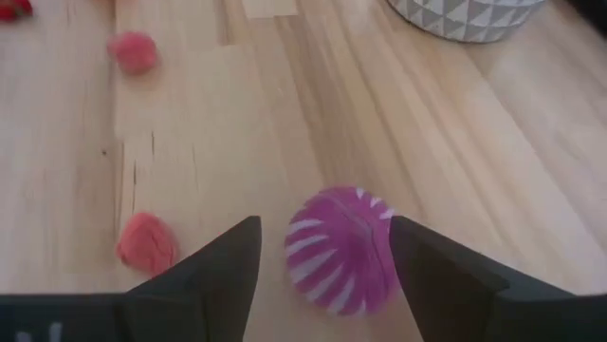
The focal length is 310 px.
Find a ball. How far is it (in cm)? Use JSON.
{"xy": [340, 261], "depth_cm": 12.5}
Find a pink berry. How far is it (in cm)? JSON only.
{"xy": [131, 47], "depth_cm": 19.2}
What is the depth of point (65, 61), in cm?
19.9
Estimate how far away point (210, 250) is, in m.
0.077
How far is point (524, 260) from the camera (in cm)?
16.4
